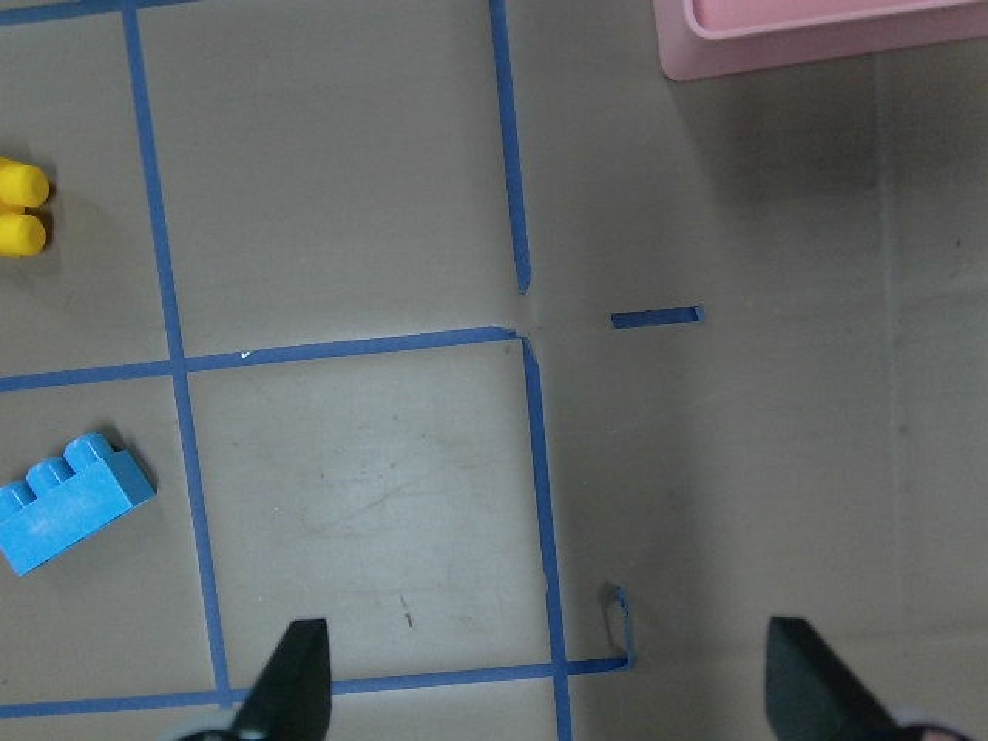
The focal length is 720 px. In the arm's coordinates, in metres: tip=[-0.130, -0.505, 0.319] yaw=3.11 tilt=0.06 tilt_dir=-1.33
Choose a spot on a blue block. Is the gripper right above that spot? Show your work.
Blue block: at (73, 494)
Where the gripper would land: (528, 431)
Gap right in the picture ≈ -0.298 m
Gap up in the picture ≈ -0.033 m
Picture right, in the arm's axes = (cos(yaw), sin(yaw)) = (cos(3.11), sin(3.11)) = (-1.000, 0.032)
Picture up, in the arm's axes = (-sin(yaw), cos(yaw)) = (-0.032, -1.000)
Move = gap right × picture right + gap up × picture up = -0.298 × (-1.000, 0.032) + (-0.033) × (-0.032, -1.000) = (0.299, 0.023) m
New position = tip + move = (-0.130, -0.505) + (0.299, 0.023) = (0.169, -0.482) m
Distance to move = √(0.299² + 0.023²) = 0.300 m
Lined up (within 0.02 m)? 0.300 ≥ 0.02, so no
